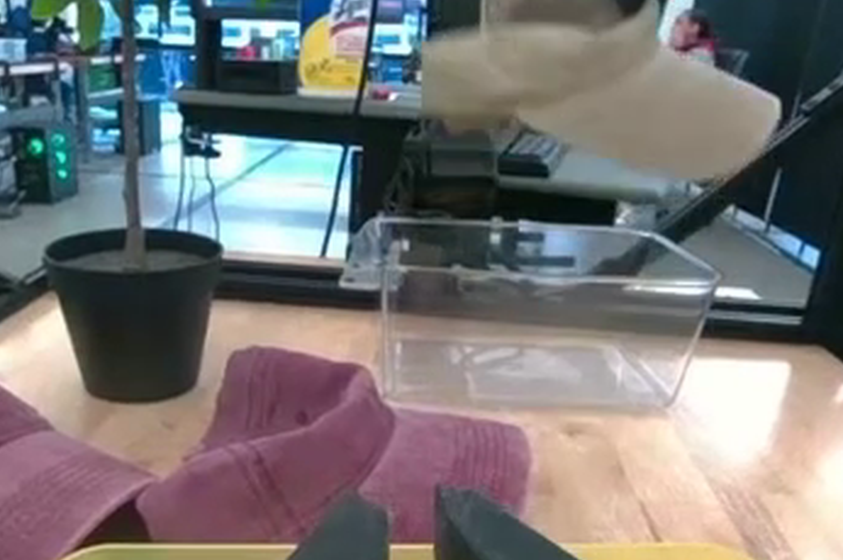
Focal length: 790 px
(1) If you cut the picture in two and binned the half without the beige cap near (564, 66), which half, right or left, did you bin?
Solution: left
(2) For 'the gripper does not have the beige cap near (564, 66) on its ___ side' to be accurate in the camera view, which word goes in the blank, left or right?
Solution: left
